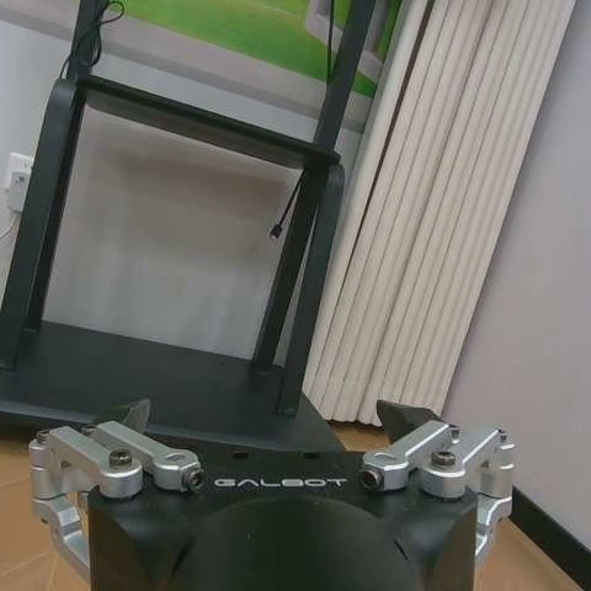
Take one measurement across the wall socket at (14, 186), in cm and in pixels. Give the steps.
Actual span ~ 11.8 cm
Opposite edges: (10, 208), (22, 155)
Span in the image = sqrt((22 - 10)**2 + (208 - 155)**2) = 54 px
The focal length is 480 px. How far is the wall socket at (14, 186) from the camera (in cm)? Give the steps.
Depth = focal length * actual span / span in the image = 480 * 11.8 / 54 = 104.9 cm
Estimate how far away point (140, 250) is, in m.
1.120
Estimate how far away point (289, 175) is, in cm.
113.8
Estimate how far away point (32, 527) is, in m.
0.598
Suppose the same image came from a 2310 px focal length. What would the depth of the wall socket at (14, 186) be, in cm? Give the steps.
Depth = focal length * actual span / span in the image = 2310 * 11.8 / 54 = 504.8 cm
